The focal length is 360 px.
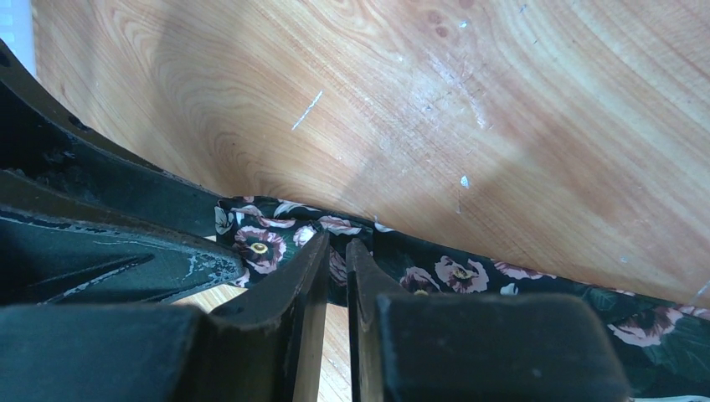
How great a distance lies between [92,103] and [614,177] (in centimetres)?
28.6

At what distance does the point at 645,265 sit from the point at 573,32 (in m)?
0.07

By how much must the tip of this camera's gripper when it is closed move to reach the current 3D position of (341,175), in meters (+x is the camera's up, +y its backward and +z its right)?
(0.028, -0.003, 0.002)

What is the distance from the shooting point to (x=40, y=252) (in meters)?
0.12

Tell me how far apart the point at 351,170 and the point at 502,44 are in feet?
0.23

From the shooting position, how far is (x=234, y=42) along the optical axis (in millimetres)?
162

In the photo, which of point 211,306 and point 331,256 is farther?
point 211,306

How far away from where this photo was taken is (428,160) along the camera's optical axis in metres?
0.13

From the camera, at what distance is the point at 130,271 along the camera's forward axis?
0.13 metres

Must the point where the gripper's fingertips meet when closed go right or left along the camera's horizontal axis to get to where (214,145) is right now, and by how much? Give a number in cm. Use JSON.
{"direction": "left", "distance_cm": 6.5}

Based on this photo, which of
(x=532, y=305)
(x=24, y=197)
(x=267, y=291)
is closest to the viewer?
(x=532, y=305)

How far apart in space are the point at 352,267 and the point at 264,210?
0.07 meters

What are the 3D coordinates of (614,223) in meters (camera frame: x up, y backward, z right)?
(-0.007, -0.108, 0.080)

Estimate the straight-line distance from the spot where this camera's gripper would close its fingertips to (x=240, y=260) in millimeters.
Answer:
42

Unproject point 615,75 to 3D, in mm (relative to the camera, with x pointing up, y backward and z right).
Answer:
(34, -98, 73)

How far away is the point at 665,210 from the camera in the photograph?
0.331 ft

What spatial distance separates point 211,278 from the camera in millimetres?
147

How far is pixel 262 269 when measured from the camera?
0.521 ft

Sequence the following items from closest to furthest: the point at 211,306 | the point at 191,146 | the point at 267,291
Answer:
the point at 267,291 < the point at 191,146 < the point at 211,306

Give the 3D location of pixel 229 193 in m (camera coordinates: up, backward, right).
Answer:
(0.003, -0.191, -0.065)

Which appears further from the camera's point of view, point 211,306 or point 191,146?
point 211,306

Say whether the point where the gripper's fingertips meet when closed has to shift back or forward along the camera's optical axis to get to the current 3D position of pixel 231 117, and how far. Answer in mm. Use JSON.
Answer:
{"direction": "forward", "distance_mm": 26}

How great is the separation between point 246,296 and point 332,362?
0.12 m

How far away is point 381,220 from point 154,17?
15.7 centimetres

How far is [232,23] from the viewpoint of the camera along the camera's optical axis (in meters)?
0.16

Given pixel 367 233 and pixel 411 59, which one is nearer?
pixel 411 59

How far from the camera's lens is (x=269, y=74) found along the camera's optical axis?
157 millimetres
